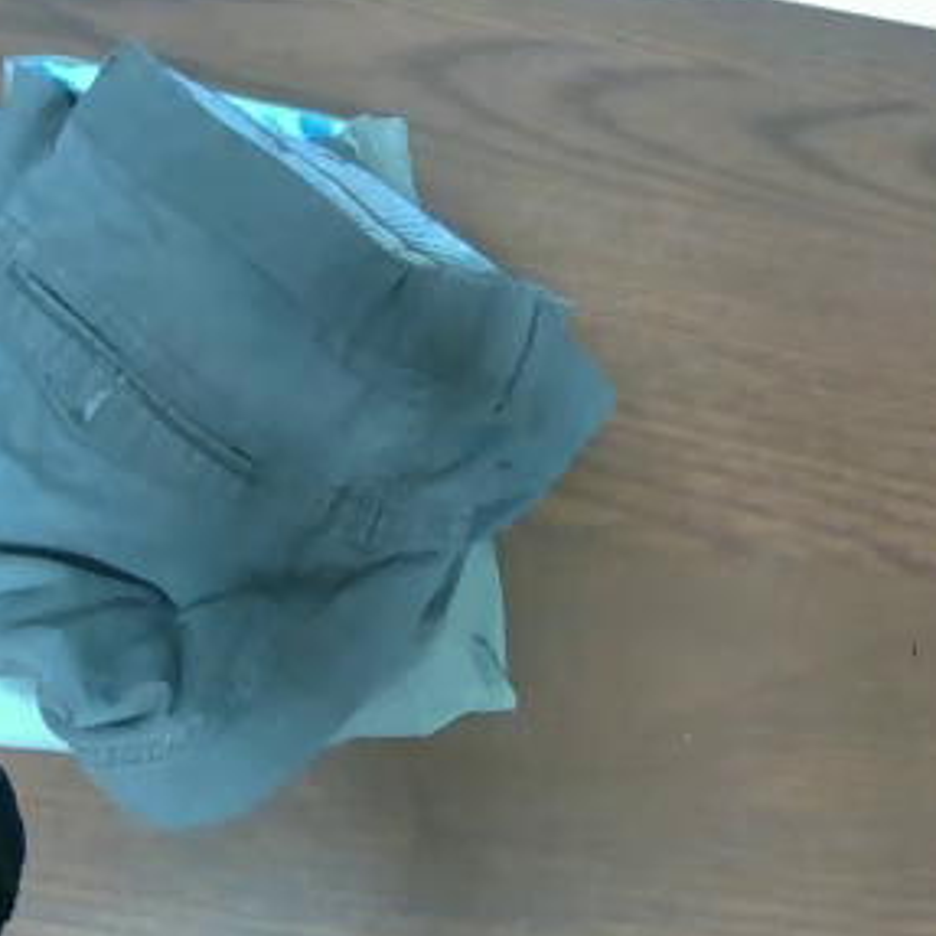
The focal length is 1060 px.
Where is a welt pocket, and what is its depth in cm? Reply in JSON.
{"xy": [115, 379], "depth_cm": 38.6}
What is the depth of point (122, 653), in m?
0.34
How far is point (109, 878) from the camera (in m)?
0.39
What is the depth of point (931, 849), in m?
0.44
